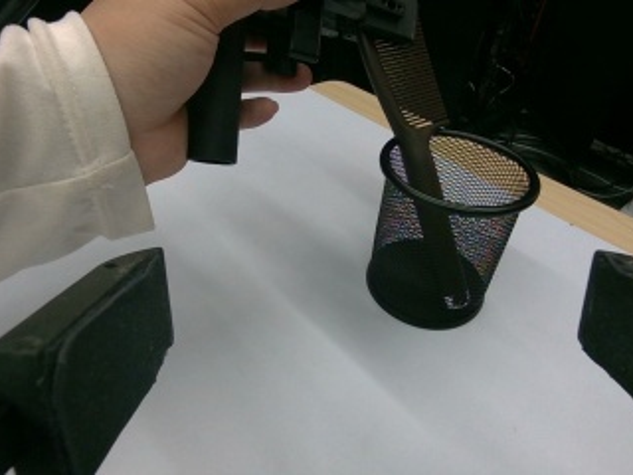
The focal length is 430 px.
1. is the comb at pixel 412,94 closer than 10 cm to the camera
No
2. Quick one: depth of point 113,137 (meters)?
0.165 m
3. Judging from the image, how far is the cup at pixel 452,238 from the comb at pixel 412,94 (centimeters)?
8.9 cm
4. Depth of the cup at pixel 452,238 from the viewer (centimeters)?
22.6 cm
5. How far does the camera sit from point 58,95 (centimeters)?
15.5 cm
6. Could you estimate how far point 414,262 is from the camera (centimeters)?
24.6 cm
